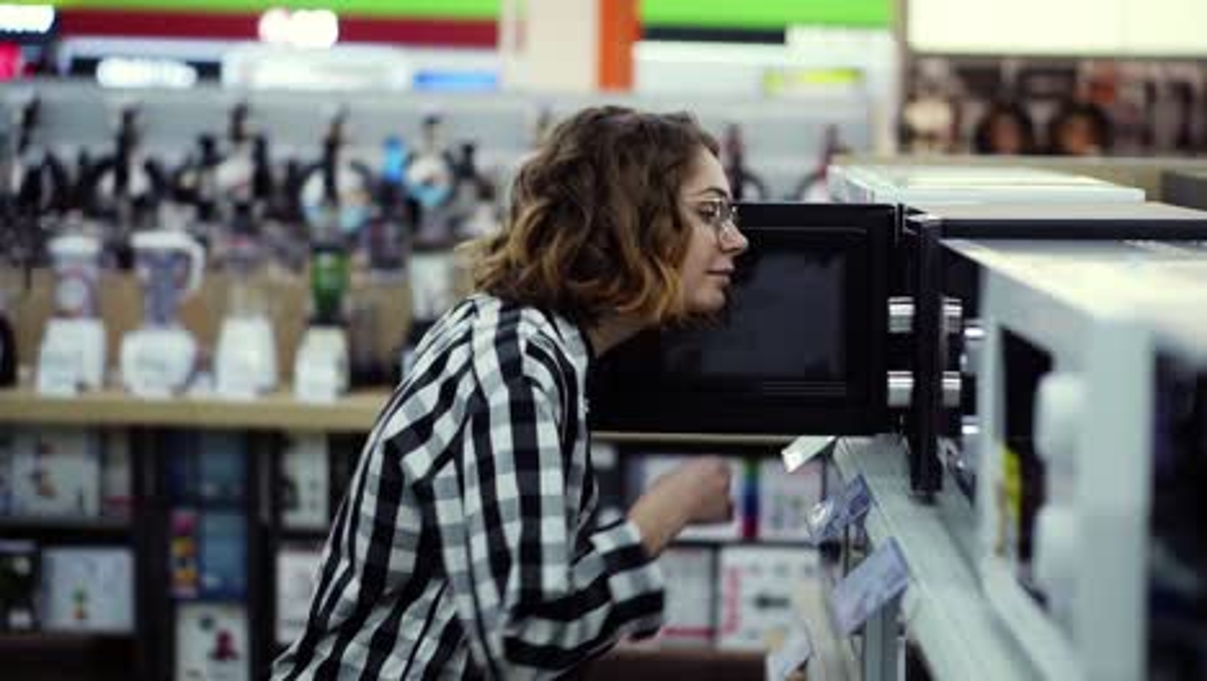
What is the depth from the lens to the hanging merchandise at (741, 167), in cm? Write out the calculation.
Opposite edges: (729, 123), (752, 198)
Real size across the line of sight ≈ 19.8 cm
Size in the image = √((752 - 729)² + (198 - 123)²) = 78 px
Focal length ≈ 1920 px
Depth = focal length · real size / size in the image = 1920 · 19.8 / 78 = 487.4 cm
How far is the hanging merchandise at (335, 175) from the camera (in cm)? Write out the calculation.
Opposite edges: (329, 124), (362, 227)
Real size across the line of sight ≈ 26.8 cm
Size in the image = √((362 - 329)² + (227 - 124)²) = 108 px
Depth = focal length · real size / size in the image = 1920 · 26.8 / 108 = 476.4 cm
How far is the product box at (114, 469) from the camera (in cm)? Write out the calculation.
Opposite edges: (116, 428), (116, 522)
Real size across the line of sight ≈ 22.7 cm
Size in the image = 522 - 428 = 94 px
Depth = focal length · real size / size in the image = 1920 · 22.7 / 94 = 463.7 cm
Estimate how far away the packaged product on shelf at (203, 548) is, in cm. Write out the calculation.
Opposite edges: (208, 509), (208, 599)
Real size across the line of sight ≈ 21.5 cm
Size in the image = 599 - 509 = 90 px
Depth = focal length · real size / size in the image = 1920 · 21.5 / 90 = 458.7 cm
